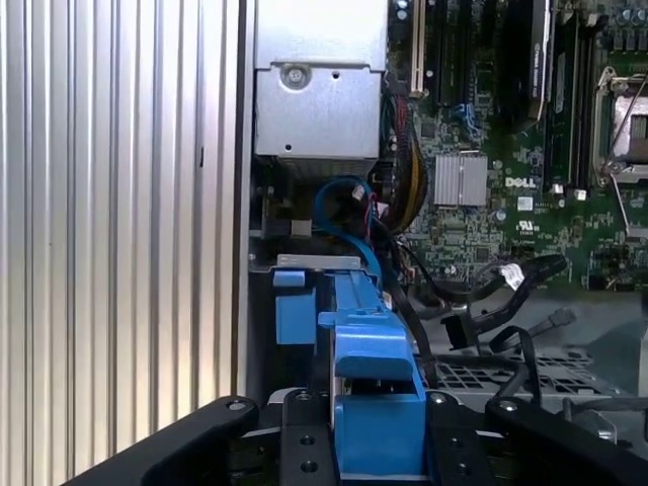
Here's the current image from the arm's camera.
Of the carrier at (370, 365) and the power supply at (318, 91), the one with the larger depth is the power supply.
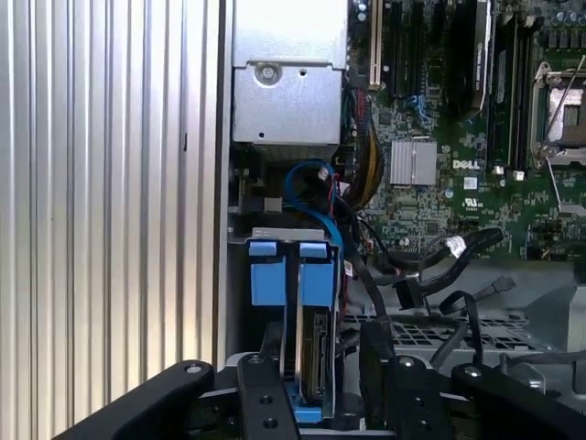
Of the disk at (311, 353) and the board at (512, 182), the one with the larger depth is the board.
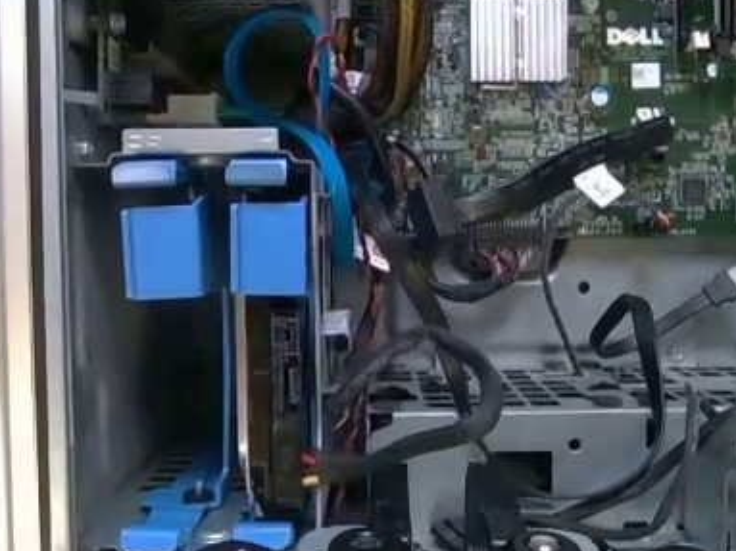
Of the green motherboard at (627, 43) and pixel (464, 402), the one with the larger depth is the green motherboard at (627, 43).
